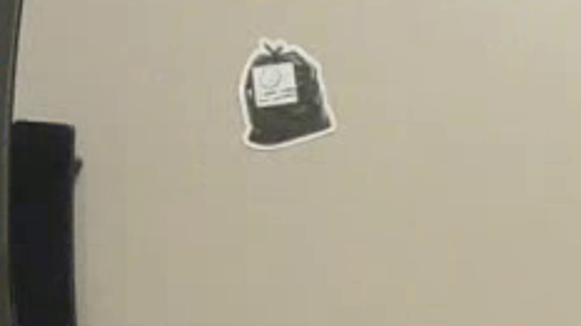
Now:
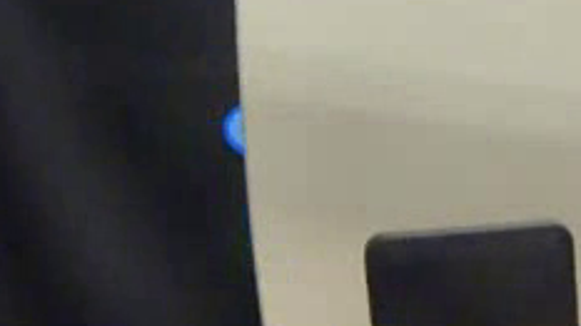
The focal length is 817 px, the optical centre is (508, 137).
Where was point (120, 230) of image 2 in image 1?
out of view
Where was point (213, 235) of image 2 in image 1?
out of view
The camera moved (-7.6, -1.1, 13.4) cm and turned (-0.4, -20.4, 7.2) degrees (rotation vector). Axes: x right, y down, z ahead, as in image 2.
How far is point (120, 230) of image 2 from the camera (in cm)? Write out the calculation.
In image 1: out of view, so can't triangulate
Depth ≈ 71.3 cm
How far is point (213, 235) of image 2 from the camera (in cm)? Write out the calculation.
In image 1: out of view, so can't triangulate
Depth ≈ 72.7 cm
